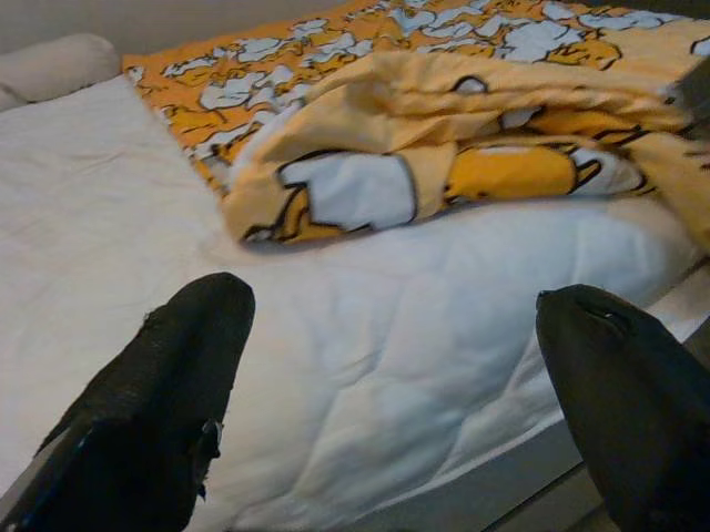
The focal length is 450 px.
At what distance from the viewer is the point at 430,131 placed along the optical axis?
1.580 feet

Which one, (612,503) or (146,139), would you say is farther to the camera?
(146,139)

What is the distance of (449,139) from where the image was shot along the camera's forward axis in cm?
48.4

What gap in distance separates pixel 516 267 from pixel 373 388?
6.67 inches

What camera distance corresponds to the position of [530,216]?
443 mm

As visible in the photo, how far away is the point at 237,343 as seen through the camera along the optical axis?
0.309 ft

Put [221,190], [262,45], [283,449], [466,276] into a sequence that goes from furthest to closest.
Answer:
[262,45] > [221,190] > [466,276] > [283,449]

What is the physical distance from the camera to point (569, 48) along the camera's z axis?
74.9 centimetres

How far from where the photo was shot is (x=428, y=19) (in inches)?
41.48

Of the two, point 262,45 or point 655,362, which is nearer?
point 655,362

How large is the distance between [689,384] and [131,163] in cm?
77.6

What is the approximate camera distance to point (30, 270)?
1.690 ft

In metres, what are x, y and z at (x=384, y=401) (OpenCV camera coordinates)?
(0.021, 0.105, 0.361)

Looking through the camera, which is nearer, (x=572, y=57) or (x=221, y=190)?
(x=221, y=190)

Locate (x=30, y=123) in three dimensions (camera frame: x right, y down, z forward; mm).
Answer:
(-676, -302, 941)

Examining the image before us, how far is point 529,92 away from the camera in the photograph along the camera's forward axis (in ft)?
1.533

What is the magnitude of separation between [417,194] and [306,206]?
0.369 feet

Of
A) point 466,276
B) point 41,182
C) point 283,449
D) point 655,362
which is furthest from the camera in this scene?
point 41,182

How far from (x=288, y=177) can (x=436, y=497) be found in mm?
325

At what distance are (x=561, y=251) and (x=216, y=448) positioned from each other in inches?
16.01

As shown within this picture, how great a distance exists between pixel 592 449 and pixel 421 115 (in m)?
0.461

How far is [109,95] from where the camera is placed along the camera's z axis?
100.4 centimetres

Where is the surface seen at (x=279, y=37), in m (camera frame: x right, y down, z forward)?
(-0.200, -0.592, 1.157)
